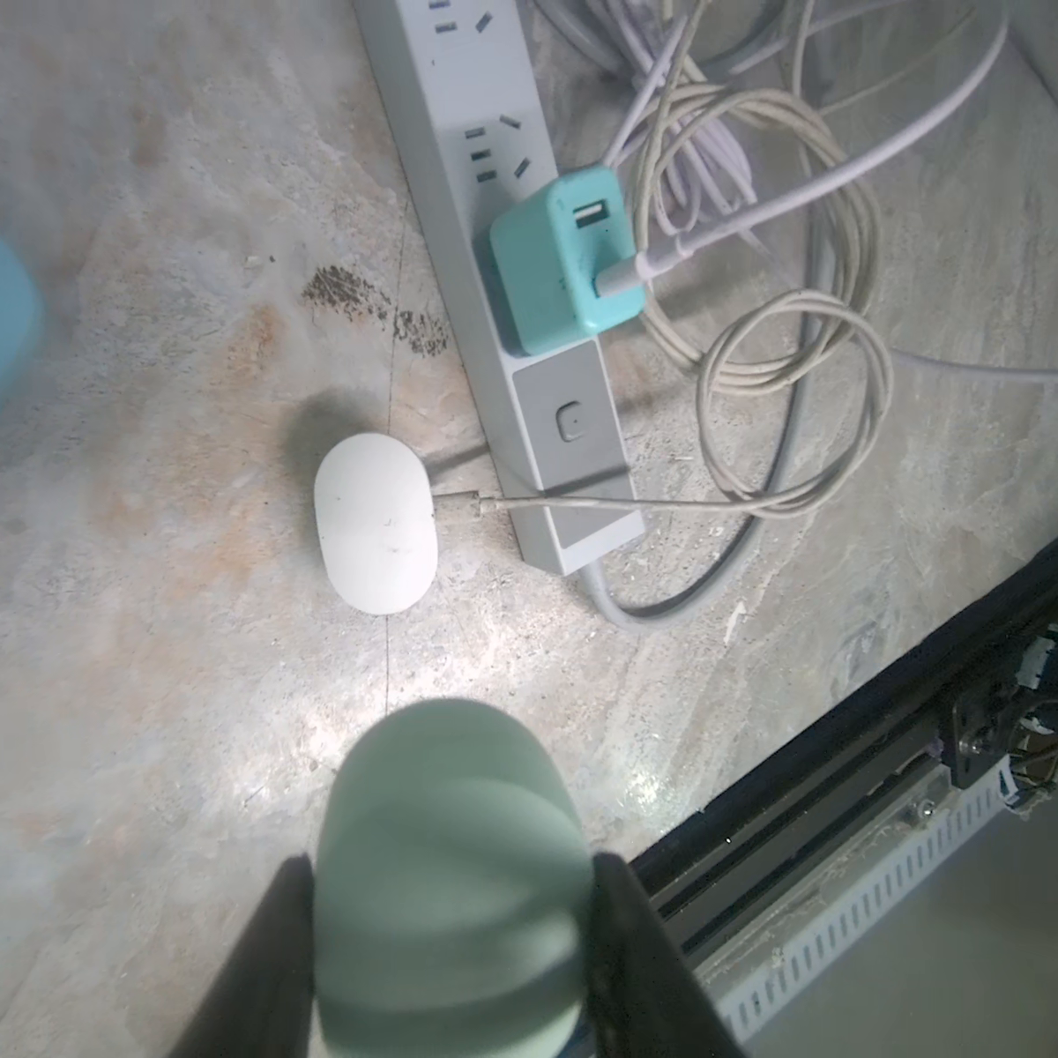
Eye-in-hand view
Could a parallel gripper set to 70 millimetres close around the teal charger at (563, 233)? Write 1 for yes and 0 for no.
1

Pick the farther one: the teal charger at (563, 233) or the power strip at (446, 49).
The power strip

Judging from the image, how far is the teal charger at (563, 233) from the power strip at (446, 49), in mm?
80 millimetres

